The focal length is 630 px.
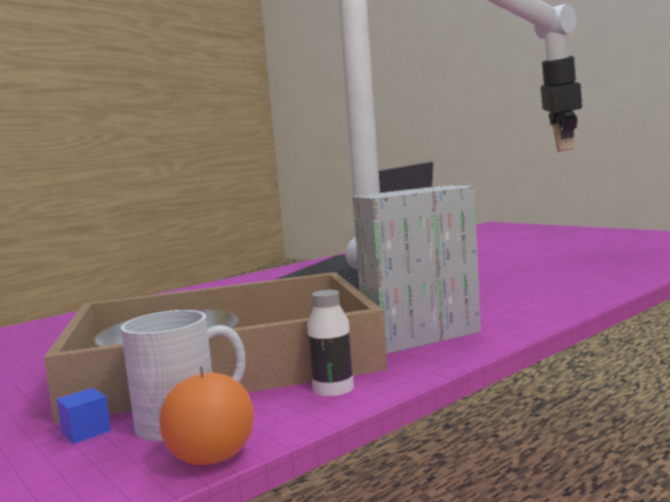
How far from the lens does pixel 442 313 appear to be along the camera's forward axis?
855mm

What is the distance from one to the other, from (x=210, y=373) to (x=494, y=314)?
52.6 cm

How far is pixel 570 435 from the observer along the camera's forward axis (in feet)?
6.131

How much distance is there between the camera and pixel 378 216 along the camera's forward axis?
2.619 feet

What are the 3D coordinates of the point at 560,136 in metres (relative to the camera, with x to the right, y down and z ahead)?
(0.461, -0.236, 1.287)

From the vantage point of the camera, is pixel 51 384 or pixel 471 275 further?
pixel 471 275

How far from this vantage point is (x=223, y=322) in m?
0.889

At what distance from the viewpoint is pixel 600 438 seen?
1.836 metres

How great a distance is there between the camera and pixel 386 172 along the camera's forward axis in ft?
3.826

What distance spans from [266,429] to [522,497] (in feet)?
3.827

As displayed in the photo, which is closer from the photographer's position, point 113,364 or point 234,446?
point 234,446

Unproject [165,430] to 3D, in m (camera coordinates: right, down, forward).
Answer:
(-0.147, 0.155, 0.548)

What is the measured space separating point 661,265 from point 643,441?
829 mm

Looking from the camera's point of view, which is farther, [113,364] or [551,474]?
[551,474]

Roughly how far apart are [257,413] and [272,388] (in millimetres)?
68

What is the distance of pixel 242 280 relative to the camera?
54.33 inches

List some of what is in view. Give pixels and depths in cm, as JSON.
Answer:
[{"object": "box", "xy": [420, 262], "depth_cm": 83.1}, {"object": "bottle", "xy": [329, 345], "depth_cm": 69.4}, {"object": "block", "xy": [83, 415], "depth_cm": 64.0}, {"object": "mug", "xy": [168, 359], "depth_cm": 61.5}]

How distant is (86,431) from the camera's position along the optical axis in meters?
0.643
